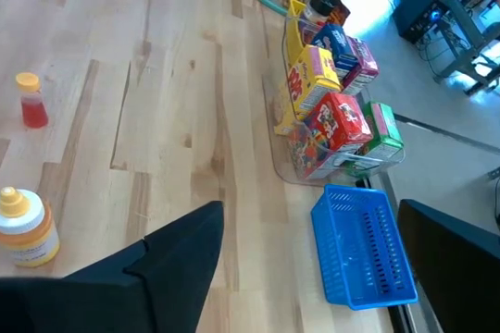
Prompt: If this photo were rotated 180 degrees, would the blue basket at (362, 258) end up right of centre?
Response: no

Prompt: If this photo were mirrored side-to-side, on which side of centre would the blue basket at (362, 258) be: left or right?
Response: left

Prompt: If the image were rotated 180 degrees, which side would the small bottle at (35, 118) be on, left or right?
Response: right

